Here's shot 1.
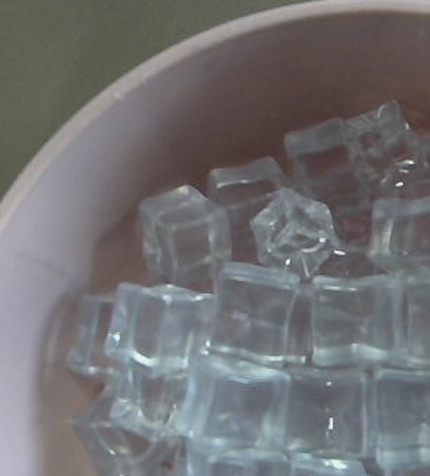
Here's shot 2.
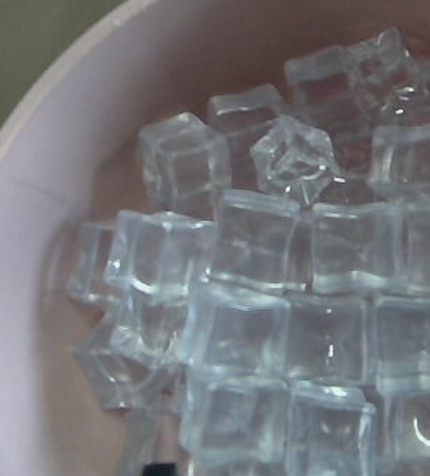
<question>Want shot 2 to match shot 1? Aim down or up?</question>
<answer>up</answer>
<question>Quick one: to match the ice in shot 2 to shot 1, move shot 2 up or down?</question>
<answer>down</answer>
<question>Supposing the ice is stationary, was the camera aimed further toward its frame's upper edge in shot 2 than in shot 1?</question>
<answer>no</answer>
